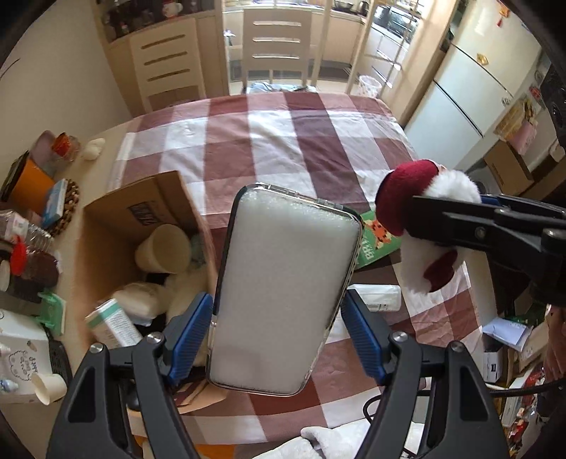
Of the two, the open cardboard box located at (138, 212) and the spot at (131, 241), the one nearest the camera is the open cardboard box located at (138, 212).
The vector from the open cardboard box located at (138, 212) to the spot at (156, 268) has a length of 3.2 inches.
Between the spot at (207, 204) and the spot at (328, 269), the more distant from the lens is the spot at (207, 204).
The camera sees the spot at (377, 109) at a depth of 20.9 inches.
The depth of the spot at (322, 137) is 18.1 inches.
